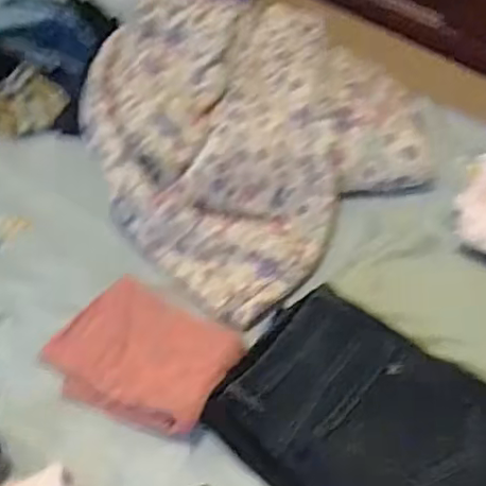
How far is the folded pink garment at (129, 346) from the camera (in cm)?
92.1
